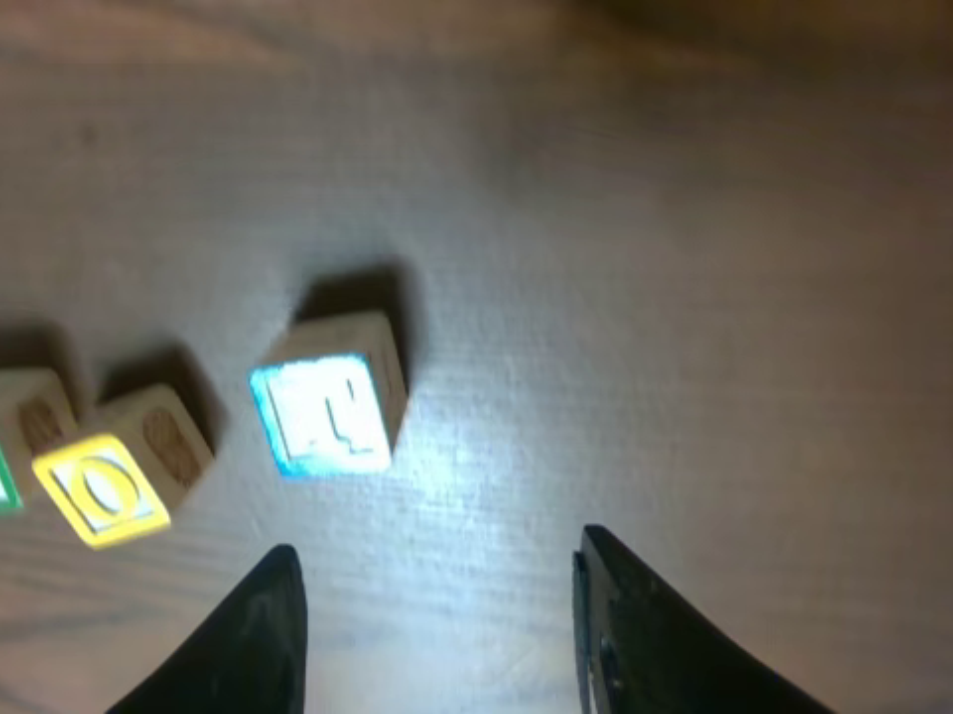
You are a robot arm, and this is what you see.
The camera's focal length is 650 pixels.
Operator: Is the target, the blue-edged cube at (330, 387), left or right of where the fingers are?
[A] right [B] left
Robot: B
Operator: Find: distance between gripper tips and the yellow-faced cube at (118, 476).
[A] 11 centimeters [B] 5 centimeters [C] 2 centimeters
Robot: A
Operator: How far away along the pointing direction is the blue-edged cube at (330, 387) from the gripper fingertips?
[A] 4 centimeters [B] 10 centimeters [C] 3 centimeters [D] 6 centimeters
Robot: D
